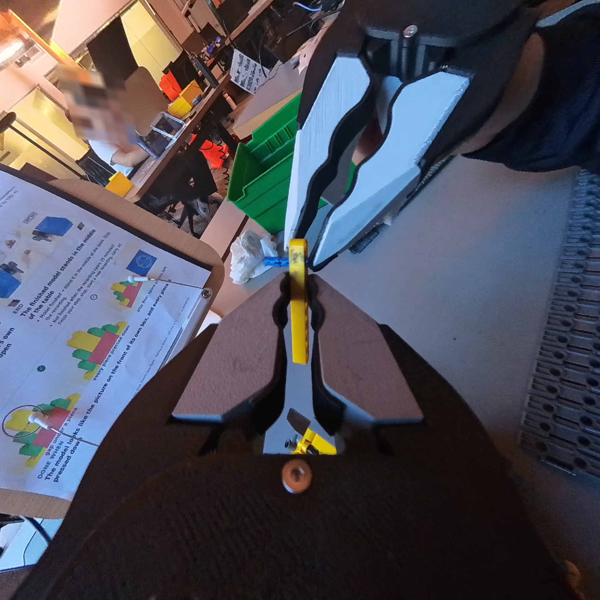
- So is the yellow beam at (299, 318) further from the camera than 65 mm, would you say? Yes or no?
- yes
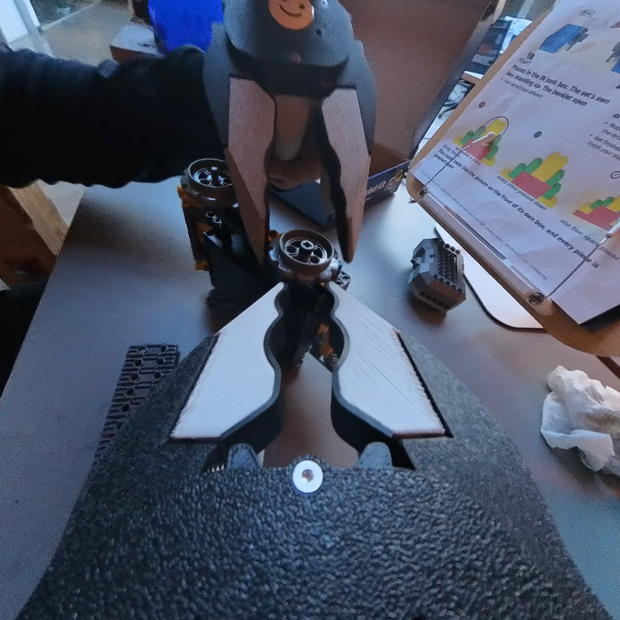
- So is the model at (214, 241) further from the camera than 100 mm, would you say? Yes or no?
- yes
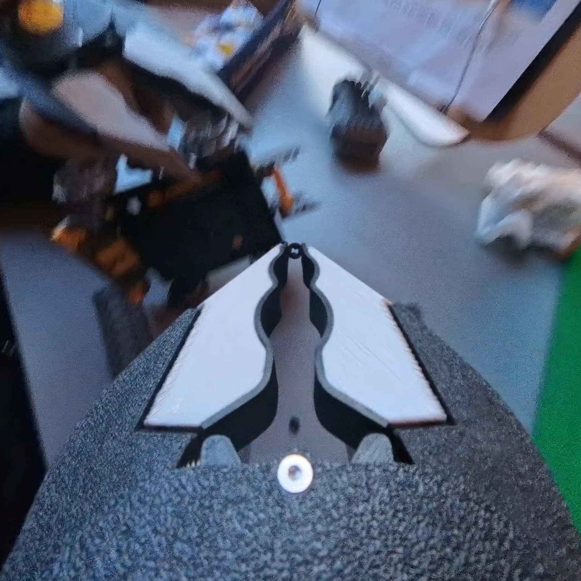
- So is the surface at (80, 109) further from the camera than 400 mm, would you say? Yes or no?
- no
